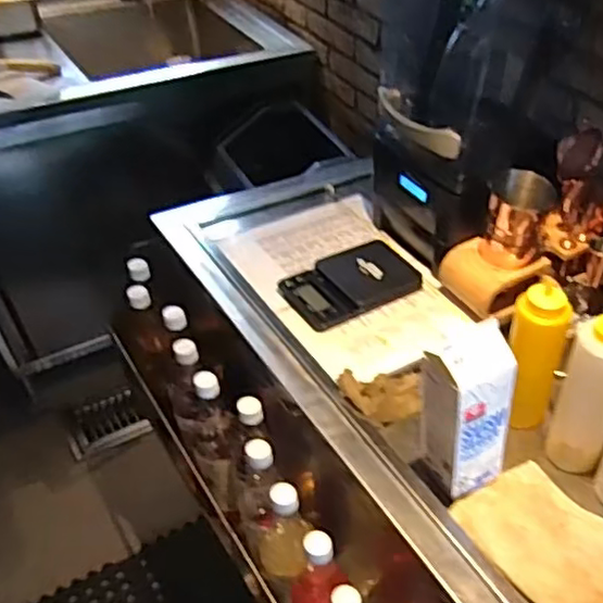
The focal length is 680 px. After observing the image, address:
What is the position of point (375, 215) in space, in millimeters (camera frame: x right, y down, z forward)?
(133, -140, 1158)

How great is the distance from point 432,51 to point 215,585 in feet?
3.78

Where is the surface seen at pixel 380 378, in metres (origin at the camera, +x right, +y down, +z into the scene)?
(0.109, 0.104, 0.882)

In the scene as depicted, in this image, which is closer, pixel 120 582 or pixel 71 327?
pixel 120 582

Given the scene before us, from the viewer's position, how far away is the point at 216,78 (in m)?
1.82

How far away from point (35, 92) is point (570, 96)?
40.84 inches

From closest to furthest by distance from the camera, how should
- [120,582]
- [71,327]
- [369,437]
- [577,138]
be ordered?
[369,437] < [577,138] < [120,582] < [71,327]

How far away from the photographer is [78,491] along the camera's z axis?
174.3 cm

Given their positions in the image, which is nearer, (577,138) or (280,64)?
(577,138)

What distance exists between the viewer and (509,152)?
948 millimetres

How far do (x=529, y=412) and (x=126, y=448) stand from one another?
1.26m

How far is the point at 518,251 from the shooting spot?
928 mm

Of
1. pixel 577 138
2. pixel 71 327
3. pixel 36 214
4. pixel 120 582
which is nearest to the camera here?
pixel 577 138

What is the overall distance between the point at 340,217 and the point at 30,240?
2.963ft

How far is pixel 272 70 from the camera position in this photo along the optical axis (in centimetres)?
180.8

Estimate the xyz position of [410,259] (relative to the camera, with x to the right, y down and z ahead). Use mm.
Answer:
(177, -63, 1063)

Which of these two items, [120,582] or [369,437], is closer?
[369,437]

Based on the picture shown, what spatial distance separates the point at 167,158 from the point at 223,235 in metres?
0.80

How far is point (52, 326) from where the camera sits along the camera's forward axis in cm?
187.1

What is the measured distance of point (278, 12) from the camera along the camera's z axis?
189.6 centimetres

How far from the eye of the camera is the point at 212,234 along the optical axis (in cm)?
117.3

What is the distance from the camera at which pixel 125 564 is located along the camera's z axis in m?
1.57

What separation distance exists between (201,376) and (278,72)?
107.9 centimetres
